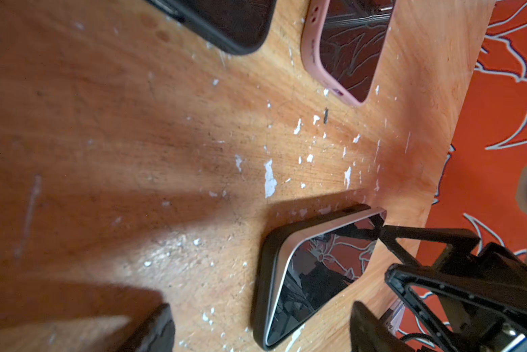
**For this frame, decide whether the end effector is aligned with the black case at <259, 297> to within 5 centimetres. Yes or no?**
yes

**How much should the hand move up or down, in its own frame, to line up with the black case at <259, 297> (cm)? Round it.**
down: 3

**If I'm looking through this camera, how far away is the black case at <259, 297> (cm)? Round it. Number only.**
13

